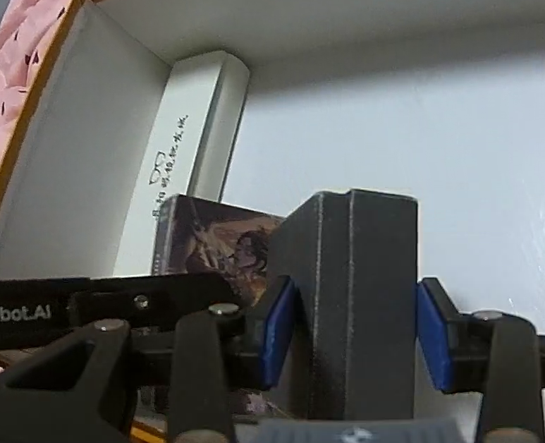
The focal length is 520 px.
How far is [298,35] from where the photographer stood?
29.5 centimetres

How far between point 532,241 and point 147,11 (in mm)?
251

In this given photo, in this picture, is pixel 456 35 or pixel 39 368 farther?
pixel 456 35

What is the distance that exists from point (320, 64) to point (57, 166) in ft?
0.551

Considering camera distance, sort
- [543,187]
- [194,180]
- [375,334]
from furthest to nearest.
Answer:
[194,180], [543,187], [375,334]

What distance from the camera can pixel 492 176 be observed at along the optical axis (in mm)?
228

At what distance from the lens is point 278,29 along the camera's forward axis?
0.294 m

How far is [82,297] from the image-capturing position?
0.152m

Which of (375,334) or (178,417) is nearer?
(178,417)

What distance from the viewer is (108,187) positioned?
32.0 cm

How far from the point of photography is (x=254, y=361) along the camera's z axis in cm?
10.0

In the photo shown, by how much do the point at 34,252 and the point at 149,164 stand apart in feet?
0.302

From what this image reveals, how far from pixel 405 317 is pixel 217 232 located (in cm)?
10.6

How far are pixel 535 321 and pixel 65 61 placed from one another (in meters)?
0.284

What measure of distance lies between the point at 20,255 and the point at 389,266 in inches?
8.43

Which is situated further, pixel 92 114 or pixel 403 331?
pixel 92 114

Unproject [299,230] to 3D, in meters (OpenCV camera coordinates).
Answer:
(0.008, 0.003, 0.157)

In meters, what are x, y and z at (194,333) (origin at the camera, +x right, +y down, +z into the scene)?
(-0.015, 0.021, 0.096)

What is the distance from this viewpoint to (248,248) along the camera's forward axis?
222mm

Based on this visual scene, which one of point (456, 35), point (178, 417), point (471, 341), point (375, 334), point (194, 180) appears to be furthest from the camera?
point (194, 180)

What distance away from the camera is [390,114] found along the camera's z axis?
0.270 meters

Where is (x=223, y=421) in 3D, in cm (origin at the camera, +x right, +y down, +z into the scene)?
(-0.7, 2.6, 6.6)

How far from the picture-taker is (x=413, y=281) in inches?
5.42
